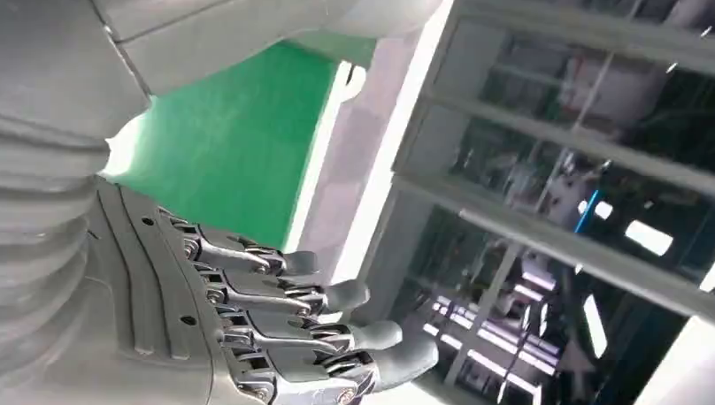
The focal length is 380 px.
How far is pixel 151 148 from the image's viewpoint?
0.467m

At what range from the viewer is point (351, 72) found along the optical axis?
0.728 metres

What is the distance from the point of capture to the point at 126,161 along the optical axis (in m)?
0.443

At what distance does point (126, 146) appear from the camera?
1.432 feet

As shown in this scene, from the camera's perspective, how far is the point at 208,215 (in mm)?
587

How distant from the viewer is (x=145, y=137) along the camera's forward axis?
1.493ft

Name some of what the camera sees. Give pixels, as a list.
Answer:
- belt [236, 142]
